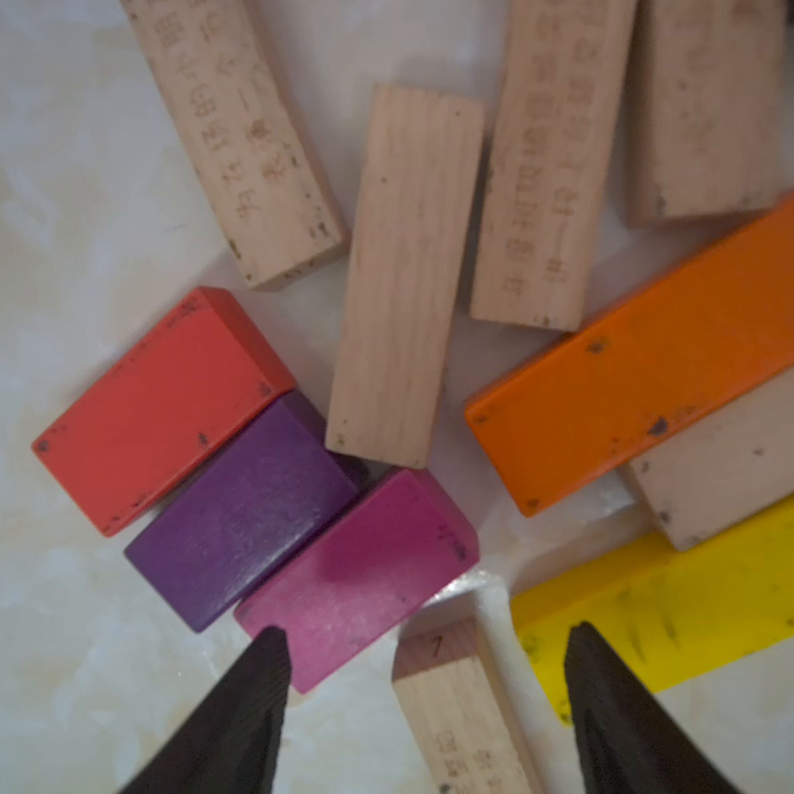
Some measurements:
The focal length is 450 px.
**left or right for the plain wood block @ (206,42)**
Left, I think.

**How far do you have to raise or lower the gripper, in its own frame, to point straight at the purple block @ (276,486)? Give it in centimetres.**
The gripper's vertical error to the purple block @ (276,486), expressed in its own frame, is 2.0 cm up.

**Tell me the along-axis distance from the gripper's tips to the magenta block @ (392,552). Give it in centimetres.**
About 2.0 cm along the axis.

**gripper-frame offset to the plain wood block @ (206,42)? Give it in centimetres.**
You'd move 4.7 cm to the left, 10.9 cm up and 5.4 cm forward.

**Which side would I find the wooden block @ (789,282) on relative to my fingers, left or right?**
That's right.

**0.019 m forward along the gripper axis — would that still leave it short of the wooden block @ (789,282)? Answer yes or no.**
yes

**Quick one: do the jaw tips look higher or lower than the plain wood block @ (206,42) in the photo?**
The jaw tips are lower in the photo.

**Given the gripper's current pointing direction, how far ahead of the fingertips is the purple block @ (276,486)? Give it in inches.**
Roughly 1.0 in.

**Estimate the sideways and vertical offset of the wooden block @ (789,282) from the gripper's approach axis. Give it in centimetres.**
The alignment correction needed for the wooden block @ (789,282) in the tool frame is 7.6 cm to the right and 6.6 cm up.

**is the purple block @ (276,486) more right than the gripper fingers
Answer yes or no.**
no

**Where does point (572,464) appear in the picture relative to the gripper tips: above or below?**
In the picture, point (572,464) is above the gripper tips.

